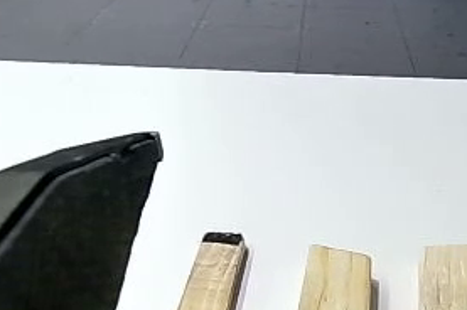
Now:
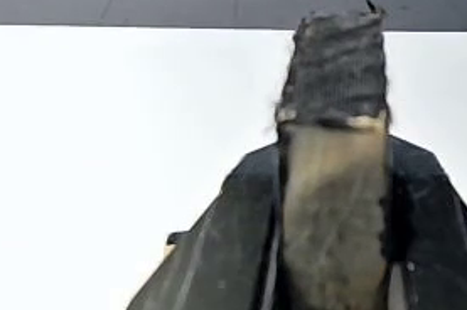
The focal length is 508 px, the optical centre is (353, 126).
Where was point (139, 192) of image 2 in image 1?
[186, 201]
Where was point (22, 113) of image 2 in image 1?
[104, 134]
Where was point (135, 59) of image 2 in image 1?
[196, 94]
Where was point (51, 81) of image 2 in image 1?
[128, 110]
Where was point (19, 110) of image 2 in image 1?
[102, 131]
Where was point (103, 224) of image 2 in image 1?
[156, 223]
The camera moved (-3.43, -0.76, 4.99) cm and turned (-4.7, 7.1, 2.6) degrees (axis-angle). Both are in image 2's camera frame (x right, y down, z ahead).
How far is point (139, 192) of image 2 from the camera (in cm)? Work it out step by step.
Same point in image 1: (186, 201)
Lens distortion: small
Without the rotation = (186, 201) rotated by (4.7, -7.1, -2.6) degrees = (118, 171)
Disparity in x = 118 - 139 = -21 px
Pixels from centre = 118 - 353 = -235 px
Depth = (focal length · move right - pixels from centre · move ahead) / disparity = (508 · (-3.43) - (-235) · 4.99) / (-21) = (-1742.44 - (-1172.65)) / (-21) = -569.79 / (-21) = 27.1 cm
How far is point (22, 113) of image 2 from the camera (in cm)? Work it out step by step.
Same point in image 1: (104, 134)
Lens distortion: small
Without the rotation = (104, 134) rotated by (4.7, -7.1, -2.6) degrees = (20, 105)
Disparity in y = 105 - 113 = -8 px, too small to triangulate
Estimated depth ≈ 30.8 cm
